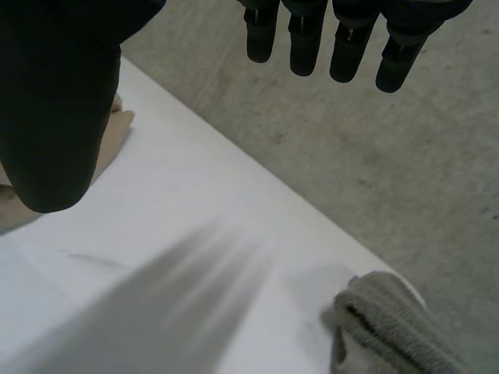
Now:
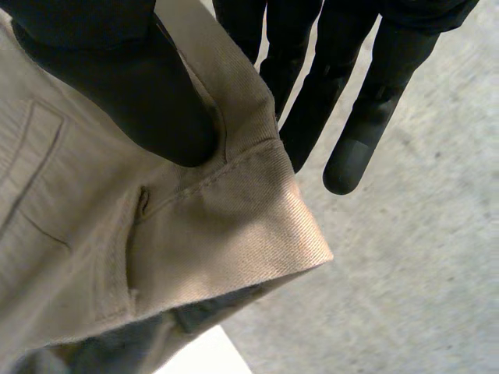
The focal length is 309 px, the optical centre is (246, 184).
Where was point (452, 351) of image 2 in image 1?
out of view
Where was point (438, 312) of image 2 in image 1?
out of view
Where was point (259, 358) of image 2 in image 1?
[377, 237]
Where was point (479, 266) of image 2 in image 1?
out of view
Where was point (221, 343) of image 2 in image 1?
[336, 230]
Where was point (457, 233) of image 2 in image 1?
out of view
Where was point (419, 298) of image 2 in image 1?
out of view
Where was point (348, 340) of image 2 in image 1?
[474, 189]
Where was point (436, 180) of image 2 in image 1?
out of view
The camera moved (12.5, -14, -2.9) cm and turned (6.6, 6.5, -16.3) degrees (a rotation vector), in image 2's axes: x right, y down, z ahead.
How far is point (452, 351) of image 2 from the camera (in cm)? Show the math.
Same point in image 1: out of view, so can't triangulate
Depth by eye ≈ 60.1 cm
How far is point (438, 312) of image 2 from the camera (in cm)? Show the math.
Same point in image 1: out of view, so can't triangulate
Depth by eye ≈ 60.7 cm
